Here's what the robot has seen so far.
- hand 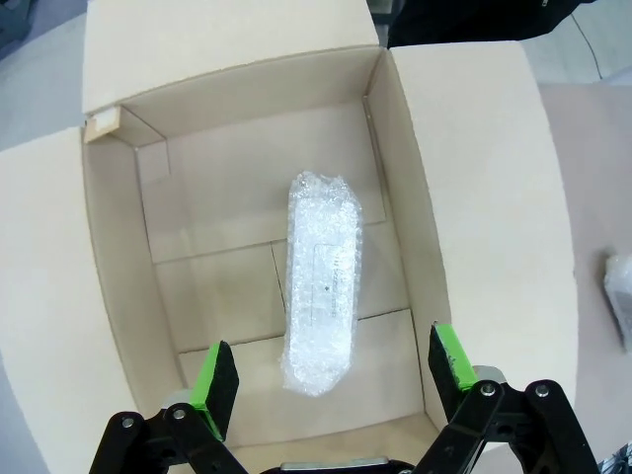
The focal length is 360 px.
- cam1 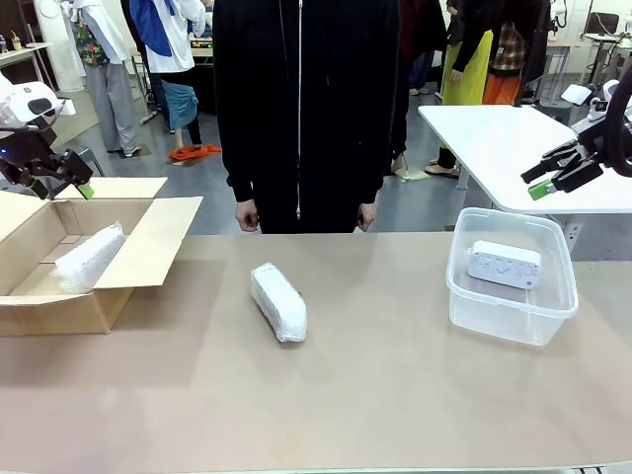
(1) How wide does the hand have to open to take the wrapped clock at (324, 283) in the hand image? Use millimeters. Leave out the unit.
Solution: 56
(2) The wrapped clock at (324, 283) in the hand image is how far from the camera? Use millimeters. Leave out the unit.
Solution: 266
